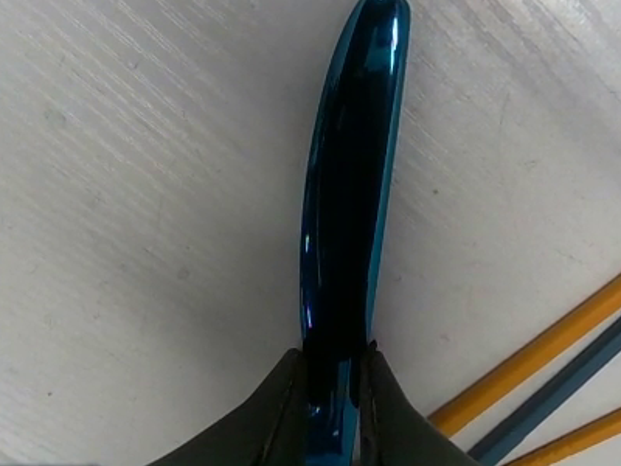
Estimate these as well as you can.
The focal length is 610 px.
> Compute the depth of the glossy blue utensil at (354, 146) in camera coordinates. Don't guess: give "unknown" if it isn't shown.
12.0 cm
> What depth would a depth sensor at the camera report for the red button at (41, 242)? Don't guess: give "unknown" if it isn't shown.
unknown
